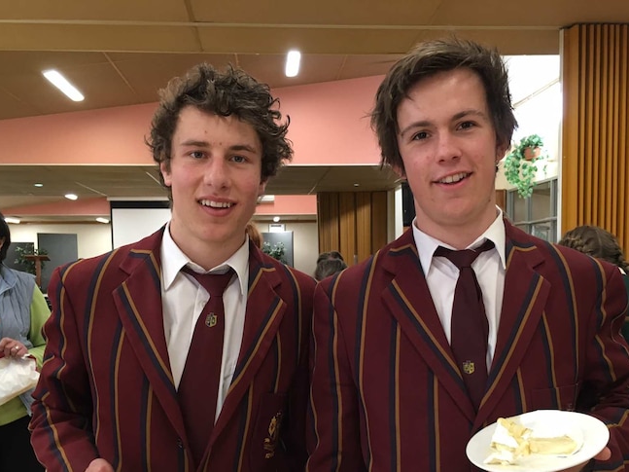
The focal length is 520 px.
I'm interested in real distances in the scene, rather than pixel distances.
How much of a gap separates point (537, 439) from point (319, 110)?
20.3 feet

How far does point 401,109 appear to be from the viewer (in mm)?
1272

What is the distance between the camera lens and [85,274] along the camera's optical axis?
129cm

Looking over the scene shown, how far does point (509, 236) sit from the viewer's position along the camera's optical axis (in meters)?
1.24

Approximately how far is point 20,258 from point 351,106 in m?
7.64

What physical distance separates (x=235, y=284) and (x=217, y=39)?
8.51ft

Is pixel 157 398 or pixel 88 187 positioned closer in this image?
pixel 157 398

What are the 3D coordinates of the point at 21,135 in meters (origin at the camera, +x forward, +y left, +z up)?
(6.54, 3.66, 1.25)

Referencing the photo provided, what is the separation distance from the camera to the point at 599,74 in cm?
329

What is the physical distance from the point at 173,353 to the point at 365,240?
9283 millimetres

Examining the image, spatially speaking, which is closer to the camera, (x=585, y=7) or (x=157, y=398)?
(x=157, y=398)

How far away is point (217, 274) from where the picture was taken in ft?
4.41

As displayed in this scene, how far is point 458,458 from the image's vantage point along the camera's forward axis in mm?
1085

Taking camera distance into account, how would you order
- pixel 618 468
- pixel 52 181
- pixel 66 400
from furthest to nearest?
pixel 52 181 → pixel 66 400 → pixel 618 468

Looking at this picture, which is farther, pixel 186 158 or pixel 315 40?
pixel 315 40

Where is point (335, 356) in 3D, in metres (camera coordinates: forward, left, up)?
(1.23, -0.05, -0.29)

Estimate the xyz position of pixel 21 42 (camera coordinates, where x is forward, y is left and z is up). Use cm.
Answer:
(348, 195, 129)

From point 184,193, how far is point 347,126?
5786 millimetres

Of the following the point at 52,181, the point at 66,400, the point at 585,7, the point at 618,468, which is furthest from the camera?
the point at 52,181

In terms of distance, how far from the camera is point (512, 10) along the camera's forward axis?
3.07 meters

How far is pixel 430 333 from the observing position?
1131mm

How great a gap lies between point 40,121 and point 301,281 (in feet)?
20.7

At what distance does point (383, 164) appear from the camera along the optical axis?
152cm
